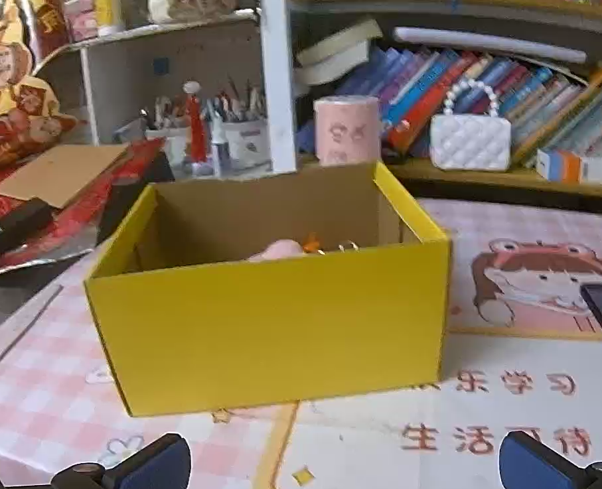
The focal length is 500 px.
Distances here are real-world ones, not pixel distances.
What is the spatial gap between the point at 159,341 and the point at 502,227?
0.51 meters

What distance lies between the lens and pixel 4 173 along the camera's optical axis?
0.93 m

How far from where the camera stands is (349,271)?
0.32 m

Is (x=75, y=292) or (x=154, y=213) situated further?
(x=75, y=292)

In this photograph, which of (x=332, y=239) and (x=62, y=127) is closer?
(x=332, y=239)

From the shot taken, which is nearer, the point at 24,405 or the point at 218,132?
the point at 24,405

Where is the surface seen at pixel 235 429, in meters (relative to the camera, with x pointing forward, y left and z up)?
(0.336, 0.048, -0.131)

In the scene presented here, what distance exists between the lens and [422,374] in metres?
0.36

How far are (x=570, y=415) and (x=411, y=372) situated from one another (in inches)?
5.02

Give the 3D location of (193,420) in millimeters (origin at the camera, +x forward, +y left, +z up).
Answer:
(347, 82, -128)

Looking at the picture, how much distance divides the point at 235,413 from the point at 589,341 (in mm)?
320

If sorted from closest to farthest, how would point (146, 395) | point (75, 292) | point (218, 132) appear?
point (146, 395), point (75, 292), point (218, 132)

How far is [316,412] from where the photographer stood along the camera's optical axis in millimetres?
346

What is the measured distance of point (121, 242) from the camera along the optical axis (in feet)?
1.24

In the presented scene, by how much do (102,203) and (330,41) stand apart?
44.4cm

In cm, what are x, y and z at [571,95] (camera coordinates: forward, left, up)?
(71.8, -44.2, 26.6)

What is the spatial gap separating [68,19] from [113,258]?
2.676ft

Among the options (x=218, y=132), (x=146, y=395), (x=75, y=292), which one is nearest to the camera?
(x=146, y=395)

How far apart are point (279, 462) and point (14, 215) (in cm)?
61.4

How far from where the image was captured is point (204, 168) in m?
0.95

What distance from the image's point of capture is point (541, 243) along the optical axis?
594 mm

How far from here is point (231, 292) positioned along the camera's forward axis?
1.035 ft

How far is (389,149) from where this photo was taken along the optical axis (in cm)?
82.0
